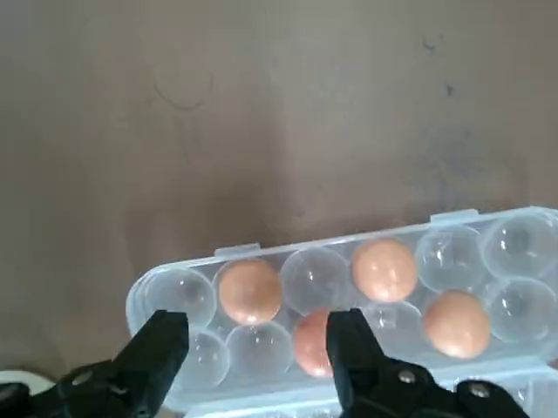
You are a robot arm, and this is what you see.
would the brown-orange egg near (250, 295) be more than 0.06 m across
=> nope
